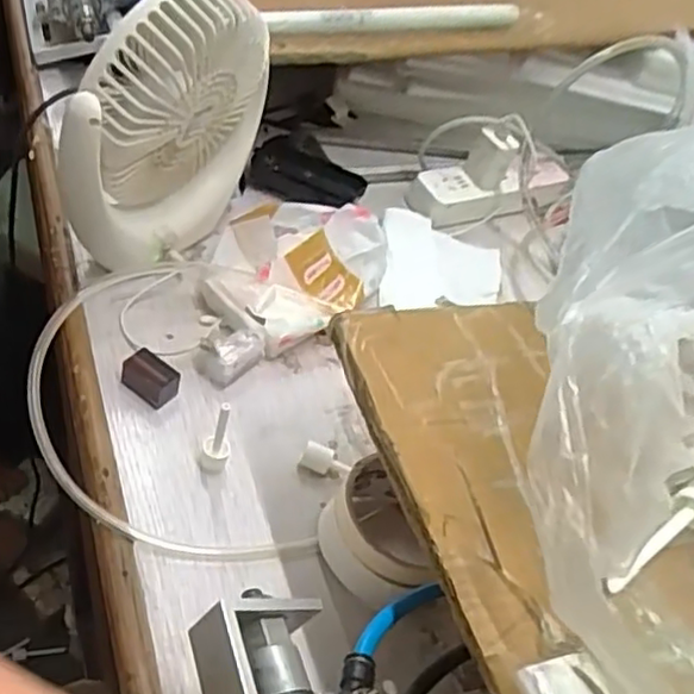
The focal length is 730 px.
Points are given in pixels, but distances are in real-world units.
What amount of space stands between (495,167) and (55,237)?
1.376 ft

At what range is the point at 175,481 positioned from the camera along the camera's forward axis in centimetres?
48.1

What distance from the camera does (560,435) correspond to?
0.298 meters

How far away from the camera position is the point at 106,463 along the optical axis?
1.530ft

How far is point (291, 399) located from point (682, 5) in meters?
0.643

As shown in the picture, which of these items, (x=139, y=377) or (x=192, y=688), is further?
(x=139, y=377)

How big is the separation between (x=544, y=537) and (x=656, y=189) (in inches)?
6.73

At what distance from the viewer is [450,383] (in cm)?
41.1

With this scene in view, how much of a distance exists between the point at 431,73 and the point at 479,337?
1.622 feet

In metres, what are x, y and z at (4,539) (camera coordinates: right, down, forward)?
(-0.552, 0.312, 1.058)

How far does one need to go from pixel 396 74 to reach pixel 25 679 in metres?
0.753

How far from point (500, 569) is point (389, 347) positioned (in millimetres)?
136

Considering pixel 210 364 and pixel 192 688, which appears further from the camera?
pixel 210 364

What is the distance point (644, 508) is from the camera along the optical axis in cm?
31.2

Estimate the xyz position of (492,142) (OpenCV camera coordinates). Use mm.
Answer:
(120, -182, 760)

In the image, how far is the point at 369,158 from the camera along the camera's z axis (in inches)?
32.36

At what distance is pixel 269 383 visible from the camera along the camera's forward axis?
0.574 m

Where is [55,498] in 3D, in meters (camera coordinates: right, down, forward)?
(-0.474, 0.247, 1.090)

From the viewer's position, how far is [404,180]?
0.818 meters

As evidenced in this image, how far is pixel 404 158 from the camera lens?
828 millimetres
